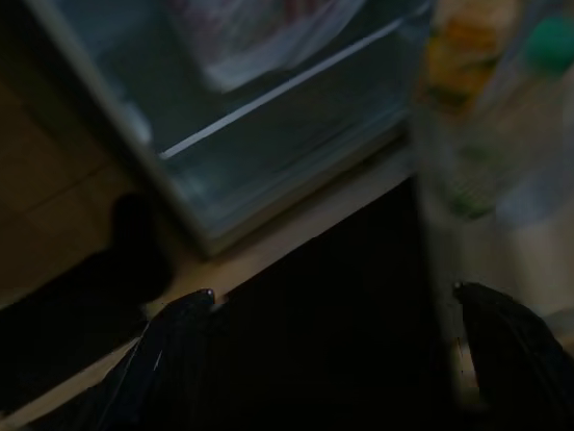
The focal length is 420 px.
| point column 92, row 68 depth | 13 in |
| distance from camera to point column 18, row 204 | 33 in |
| point column 176, row 354 depth value | 3 in |
| point column 33, row 55 depth (from camera) | 12 in |
| range to point column 178, row 160 | 19 in |
| farthest of point column 272, row 103 and point column 495, row 314 | point column 272, row 103 |
| distance point column 178, row 160 to point column 272, row 103 | 5 in |
